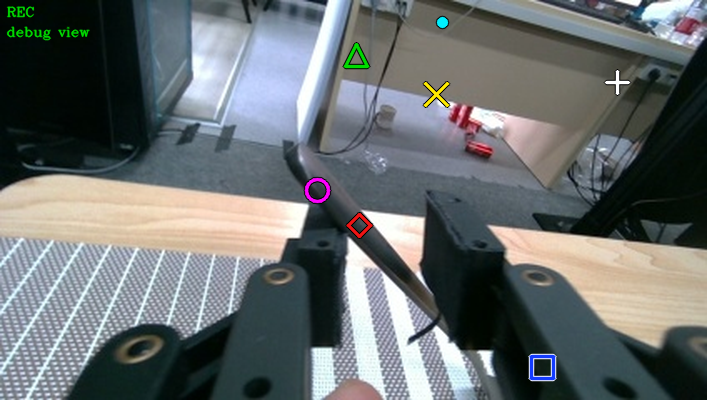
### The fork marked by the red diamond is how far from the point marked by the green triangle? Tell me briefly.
Straight line: 1.31 m.

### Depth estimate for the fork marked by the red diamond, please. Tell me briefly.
It's about 0.09 m away.

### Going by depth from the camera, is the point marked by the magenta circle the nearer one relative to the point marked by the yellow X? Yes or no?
yes

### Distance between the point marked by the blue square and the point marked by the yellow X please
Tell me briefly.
Roughly 1.48 m.

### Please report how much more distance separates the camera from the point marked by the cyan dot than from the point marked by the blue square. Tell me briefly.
The point marked by the cyan dot is 1.20 m farther back.

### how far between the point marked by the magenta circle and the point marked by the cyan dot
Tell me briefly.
roughly 1.36 m

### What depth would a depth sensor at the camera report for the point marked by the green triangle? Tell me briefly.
It's roughly 1.30 m from the lens.

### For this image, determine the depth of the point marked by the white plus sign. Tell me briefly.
Close to 1.47 m.

